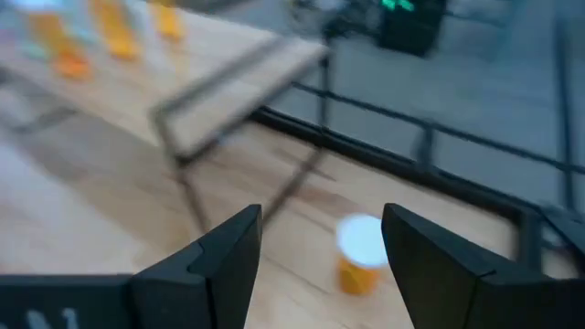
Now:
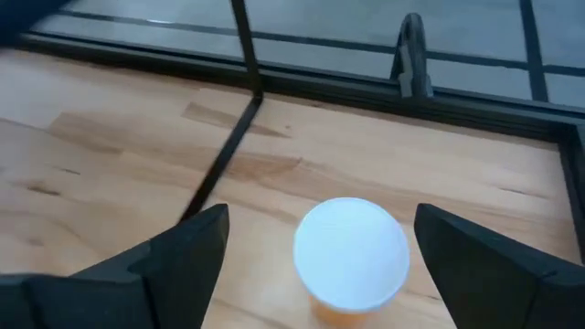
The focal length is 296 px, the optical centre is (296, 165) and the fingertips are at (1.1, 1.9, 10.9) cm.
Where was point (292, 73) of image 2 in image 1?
[345, 141]
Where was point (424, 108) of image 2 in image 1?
[431, 181]
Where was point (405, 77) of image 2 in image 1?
[421, 160]
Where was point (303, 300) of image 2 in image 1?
[331, 271]
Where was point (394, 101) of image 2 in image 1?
[411, 173]
